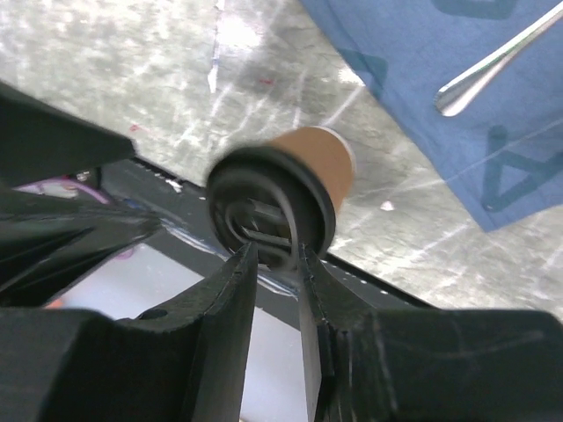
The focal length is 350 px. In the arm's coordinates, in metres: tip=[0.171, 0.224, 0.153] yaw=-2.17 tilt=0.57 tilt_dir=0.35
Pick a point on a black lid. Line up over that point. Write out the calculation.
Black lid: pixel (268, 201)
Spot straight below the gripper: (326, 195)
Error right in the picture: about -0.028 m
Error up in the picture: about -0.003 m
Picture right, in the arm's axes = (cos(yaw), sin(yaw)) = (cos(-2.17), sin(-2.17)) = (-0.564, -0.826)
Picture up, in the arm's axes = (-sin(yaw), cos(yaw)) = (0.826, -0.564)
Move = error right * picture right + error up * picture up = -0.028 * (-0.564, -0.826) + (-0.003) * (0.826, -0.564) = (0.013, 0.025) m
Target = tip + move = (0.171, 0.224) + (0.013, 0.025) = (0.184, 0.249) m
Length of the move = sqrt(0.013^2 + 0.025^2) = 0.028 m
Already lined up (within 0.02 m)? 0.028 >= 0.02, so no
